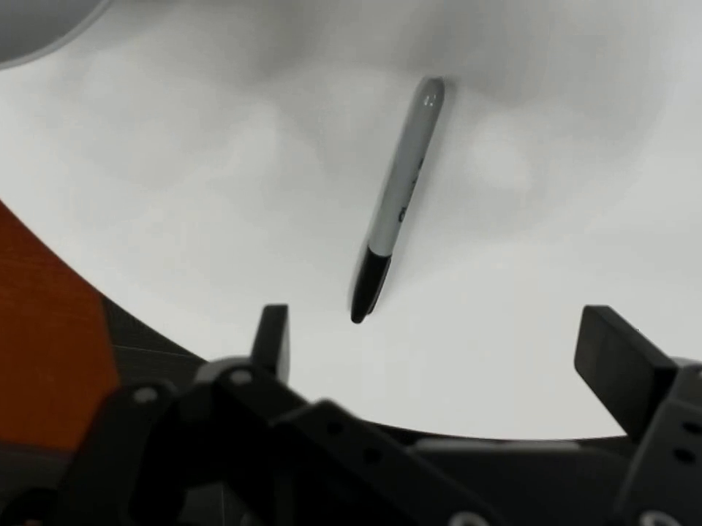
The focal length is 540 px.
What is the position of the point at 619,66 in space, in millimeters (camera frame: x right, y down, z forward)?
(104, -77, 214)

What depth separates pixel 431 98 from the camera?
221 millimetres

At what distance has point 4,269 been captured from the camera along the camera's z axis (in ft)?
3.958

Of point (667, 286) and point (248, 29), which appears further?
point (667, 286)

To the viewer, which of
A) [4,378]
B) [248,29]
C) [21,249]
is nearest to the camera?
[248,29]

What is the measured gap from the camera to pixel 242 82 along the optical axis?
224mm

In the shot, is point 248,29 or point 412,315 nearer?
point 248,29

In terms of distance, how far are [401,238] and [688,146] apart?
0.128 metres

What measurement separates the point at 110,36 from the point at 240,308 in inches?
5.97

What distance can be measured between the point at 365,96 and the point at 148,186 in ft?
0.371

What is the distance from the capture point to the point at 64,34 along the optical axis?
0.485 feet

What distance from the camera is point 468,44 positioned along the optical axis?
21.2 cm

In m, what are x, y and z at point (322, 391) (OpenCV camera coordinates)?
(-0.018, 0.083, 0.344)

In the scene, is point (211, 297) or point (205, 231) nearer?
point (205, 231)

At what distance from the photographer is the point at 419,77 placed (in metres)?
0.220

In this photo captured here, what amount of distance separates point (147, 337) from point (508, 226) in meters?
1.196

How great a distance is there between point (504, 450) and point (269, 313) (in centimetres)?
7.3

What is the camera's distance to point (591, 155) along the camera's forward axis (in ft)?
0.778

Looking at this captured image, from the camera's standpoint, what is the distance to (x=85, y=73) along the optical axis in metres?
0.224

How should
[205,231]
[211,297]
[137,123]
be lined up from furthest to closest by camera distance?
[211,297] → [205,231] → [137,123]

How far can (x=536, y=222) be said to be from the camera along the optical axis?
0.850ft

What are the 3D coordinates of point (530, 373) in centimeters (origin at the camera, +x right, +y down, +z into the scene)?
(10.6, 6.6, 32.2)

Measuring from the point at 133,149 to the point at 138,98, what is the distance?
0.025m
